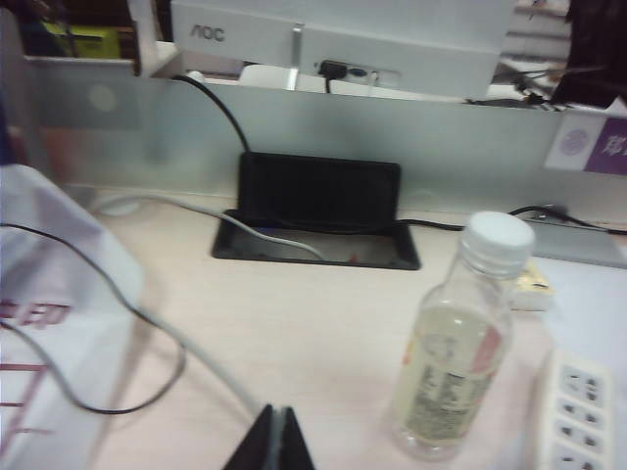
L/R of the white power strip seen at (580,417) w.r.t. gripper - right
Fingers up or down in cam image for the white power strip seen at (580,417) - down
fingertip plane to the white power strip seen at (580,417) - 178 millimeters
